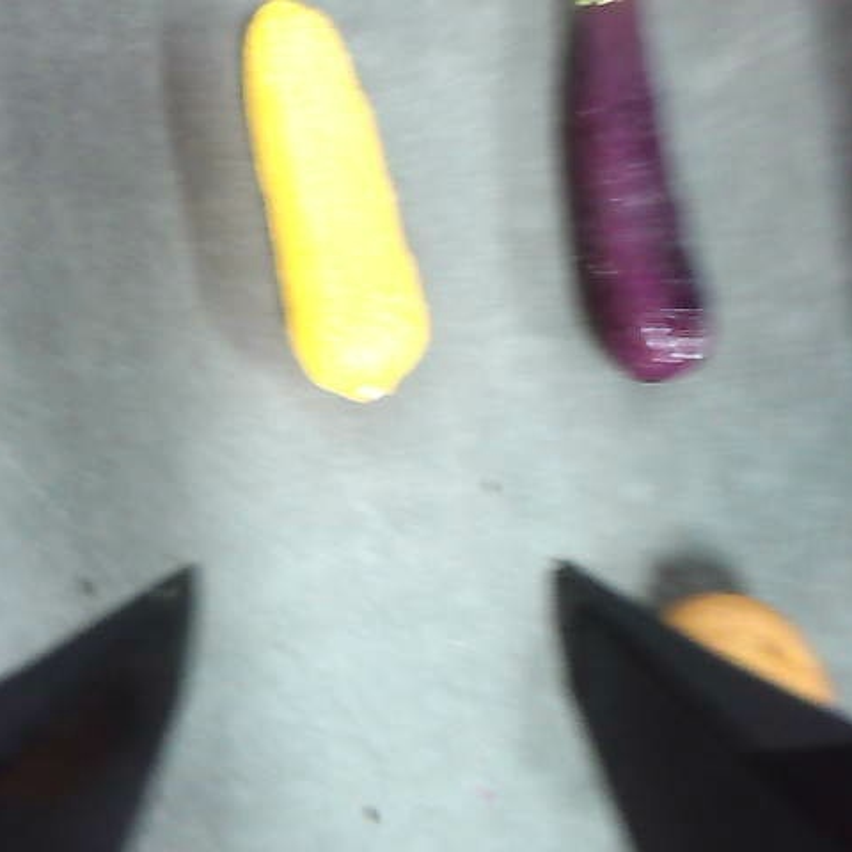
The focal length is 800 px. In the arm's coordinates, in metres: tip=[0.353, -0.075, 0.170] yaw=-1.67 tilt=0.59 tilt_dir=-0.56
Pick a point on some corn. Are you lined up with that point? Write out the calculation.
Corn: pixel (331, 203)
Going straight down, the gripper lands at: (251, 575)
Gap right in the image: about 0.018 m
Gap up in the image: about 0.120 m
Image right, in the arm's axes = (cos(yaw), sin(yaw)) = (cos(-1.67), sin(-1.67)) = (-0.099, -0.995)
Image up, in the arm's axes = (-sin(yaw), cos(yaw)) = (0.995, -0.099)
Move = gap right * image right + gap up * image up = 0.018 * (-0.099, -0.995) + 0.120 * (0.995, -0.099) = (0.118, -0.030) m
New position = tip + move = (0.353, -0.075) + (0.118, -0.030) = (0.471, -0.105) m
Distance to move = sqrt(0.118^2 + (-0.030)^2) = 0.122 m
Lined up (within 0.02 m)? 0.122 >= 0.02, so no
